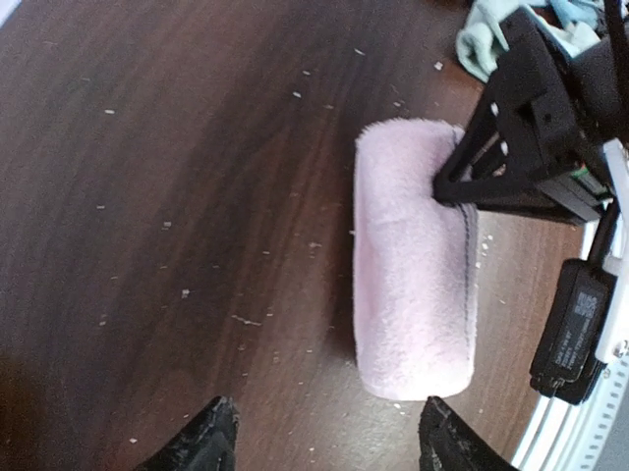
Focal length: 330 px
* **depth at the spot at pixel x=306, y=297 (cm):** 20.8
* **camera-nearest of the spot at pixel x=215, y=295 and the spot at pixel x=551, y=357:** spot at pixel x=551, y=357
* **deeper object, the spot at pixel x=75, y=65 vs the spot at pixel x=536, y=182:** spot at pixel x=75, y=65
